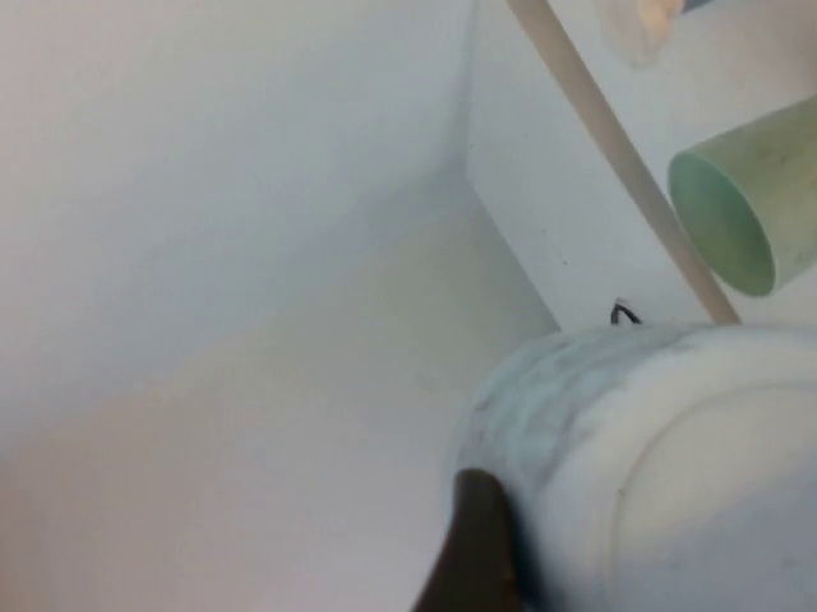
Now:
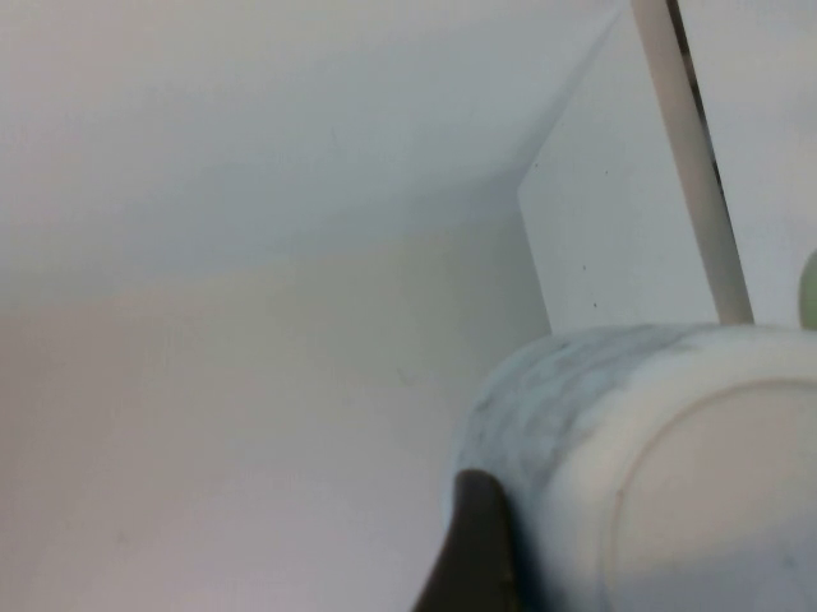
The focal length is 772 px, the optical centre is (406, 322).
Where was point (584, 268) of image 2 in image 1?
[542, 231]
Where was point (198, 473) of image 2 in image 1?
[247, 536]
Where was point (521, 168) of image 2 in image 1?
[459, 153]
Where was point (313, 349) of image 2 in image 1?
[321, 385]
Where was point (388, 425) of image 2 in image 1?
[415, 435]
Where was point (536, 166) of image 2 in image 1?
[472, 146]
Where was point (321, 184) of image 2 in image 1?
[267, 229]
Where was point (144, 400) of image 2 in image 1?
[175, 482]
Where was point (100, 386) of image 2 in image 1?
[129, 482]
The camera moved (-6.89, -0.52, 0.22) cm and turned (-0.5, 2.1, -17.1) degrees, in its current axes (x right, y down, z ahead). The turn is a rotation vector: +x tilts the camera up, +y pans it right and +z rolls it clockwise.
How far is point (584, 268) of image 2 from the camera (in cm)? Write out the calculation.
In image 1: (542, 231)
Lens distortion: small
Without the rotation = (542, 231) rotated by (0.5, -2.1, 17.1) degrees = (535, 264)
Parallax in x = 535 - 584 = -49 px
Pixels from centre = 535 - 406 = 129 px
Depth = (focal length * move right - pixels from centre * move ahead) / parallax = (772 * (-6.89) - 129 * 0.22) / (-49) = (-5319.08 - 28.38) / (-49) = -5347.46 / (-49) = 109.1 cm
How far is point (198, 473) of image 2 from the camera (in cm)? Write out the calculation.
In image 1: (247, 536)
Lens distortion: small
Without the rotation = (247, 536) rotated by (0.5, -2.1, 17.1) degrees = (162, 470)
Parallax in x = 162 - 198 = -36 px
Pixels from centre = 162 - 406 = -244 px
Depth = (focal length * move right - pixels from centre * move ahead) / parallax = (772 * (-6.89) - (-244) * 0.22) / (-36) = (-5319.08 - (-53.68)) / (-36) = -5265.4 / (-36) = 146.3 cm
